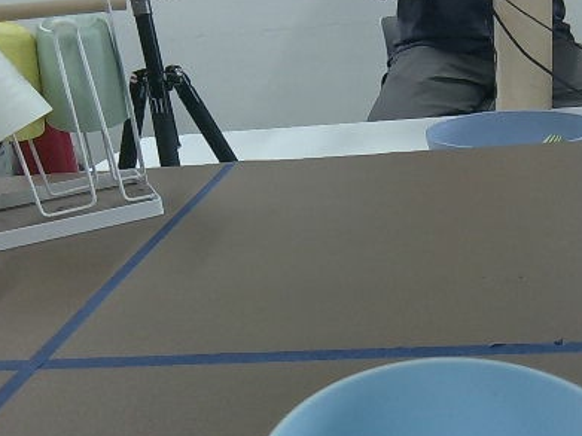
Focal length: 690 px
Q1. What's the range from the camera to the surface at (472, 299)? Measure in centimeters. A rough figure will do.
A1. I'd estimate 38 centimeters.

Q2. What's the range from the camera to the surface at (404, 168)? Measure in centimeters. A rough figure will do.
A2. I'd estimate 64 centimeters.

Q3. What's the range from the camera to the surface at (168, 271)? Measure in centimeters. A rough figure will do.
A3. I'd estimate 47 centimeters.

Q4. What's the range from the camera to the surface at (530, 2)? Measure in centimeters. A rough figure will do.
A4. I'd estimate 118 centimeters.

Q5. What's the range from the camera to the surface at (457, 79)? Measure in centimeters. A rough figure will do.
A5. I'd estimate 149 centimeters.

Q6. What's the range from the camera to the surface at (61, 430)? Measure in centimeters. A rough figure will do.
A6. I'd estimate 31 centimeters.

